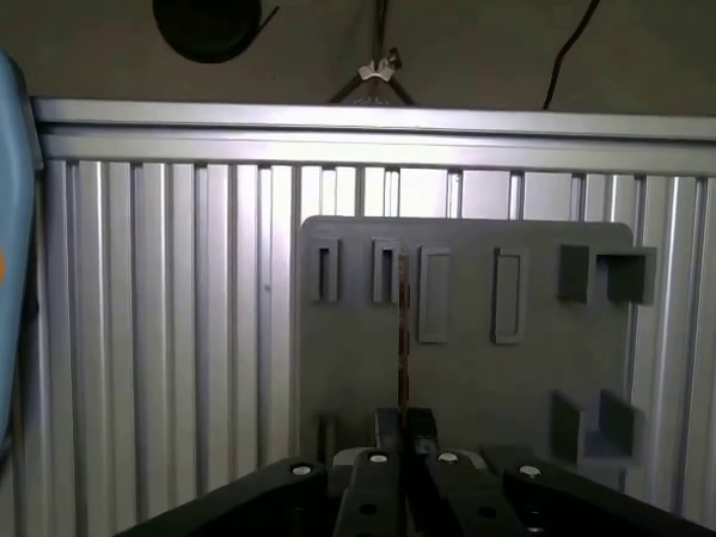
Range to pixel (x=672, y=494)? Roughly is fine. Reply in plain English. Approximately 31 centimeters.
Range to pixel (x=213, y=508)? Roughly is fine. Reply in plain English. Approximately 9 centimeters.
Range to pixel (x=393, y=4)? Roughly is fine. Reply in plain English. Approximately 107 centimeters.
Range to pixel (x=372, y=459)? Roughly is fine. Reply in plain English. Approximately 12 centimeters.
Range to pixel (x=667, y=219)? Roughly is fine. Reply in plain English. Approximately 30 centimeters.
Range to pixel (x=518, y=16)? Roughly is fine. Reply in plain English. Approximately 107 centimeters.
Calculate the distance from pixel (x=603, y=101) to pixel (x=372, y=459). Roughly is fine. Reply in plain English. Somewhere around 120 centimeters.
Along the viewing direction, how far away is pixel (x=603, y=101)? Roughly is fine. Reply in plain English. Estimated at 109 centimeters.
